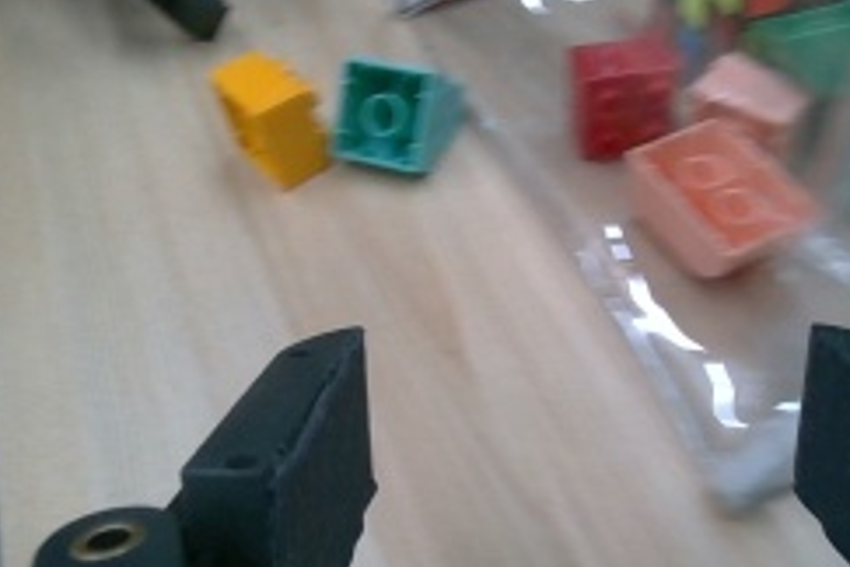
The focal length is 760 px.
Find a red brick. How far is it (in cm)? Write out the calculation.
Position in the image: (627, 92)
Opposite edges: (573, 105), (673, 88)
Size in the image = √((673 - 573)² + (105 - 88)²) = 101 px
Real size ≈ 3.1 cm
Depth = focal length · real size / size in the image = 760 · 3.1 / 101 = 23.3 cm
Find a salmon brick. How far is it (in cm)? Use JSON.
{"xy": [722, 197], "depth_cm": 21.0}
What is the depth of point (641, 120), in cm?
24.0
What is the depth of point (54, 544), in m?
0.064
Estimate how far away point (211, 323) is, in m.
0.222
